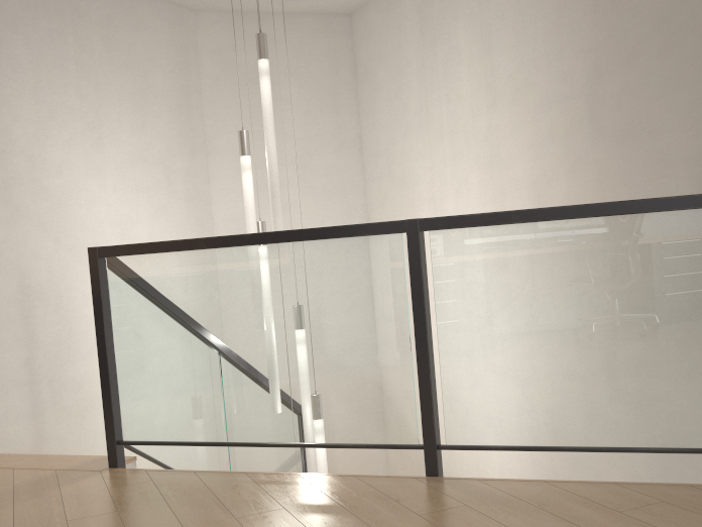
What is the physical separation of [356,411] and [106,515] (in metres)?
1.02

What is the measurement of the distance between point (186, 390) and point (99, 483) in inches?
20.6

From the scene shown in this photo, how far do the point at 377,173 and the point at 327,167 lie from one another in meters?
0.43

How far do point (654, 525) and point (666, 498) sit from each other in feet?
0.91

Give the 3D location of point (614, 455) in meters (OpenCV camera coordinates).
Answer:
(1.29, 0.94, 4.32)

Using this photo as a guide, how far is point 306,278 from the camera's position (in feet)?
12.0

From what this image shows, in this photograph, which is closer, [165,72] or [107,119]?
[107,119]

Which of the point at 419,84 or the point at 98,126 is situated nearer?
the point at 98,126

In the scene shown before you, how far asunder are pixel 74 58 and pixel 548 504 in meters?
3.95

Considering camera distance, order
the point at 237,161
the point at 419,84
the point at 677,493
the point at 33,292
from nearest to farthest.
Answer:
the point at 677,493, the point at 33,292, the point at 419,84, the point at 237,161

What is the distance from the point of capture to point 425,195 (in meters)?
6.08

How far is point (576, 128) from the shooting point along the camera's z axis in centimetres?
439

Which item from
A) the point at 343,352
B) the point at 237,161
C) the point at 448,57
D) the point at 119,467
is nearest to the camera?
the point at 343,352

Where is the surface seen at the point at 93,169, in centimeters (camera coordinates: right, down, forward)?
(-156, -57, 553)

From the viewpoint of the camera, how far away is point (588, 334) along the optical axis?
3.19 m

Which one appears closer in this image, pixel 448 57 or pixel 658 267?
pixel 658 267

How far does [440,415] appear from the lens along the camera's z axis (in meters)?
6.15

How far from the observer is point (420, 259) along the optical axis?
3420mm

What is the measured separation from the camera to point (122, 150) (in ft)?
19.0

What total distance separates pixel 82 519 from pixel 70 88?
2942 millimetres

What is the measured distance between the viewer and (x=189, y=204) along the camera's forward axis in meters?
6.42

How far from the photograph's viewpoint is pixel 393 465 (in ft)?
23.1

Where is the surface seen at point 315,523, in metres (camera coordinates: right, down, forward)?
(-0.12, 0.88, 3.01)
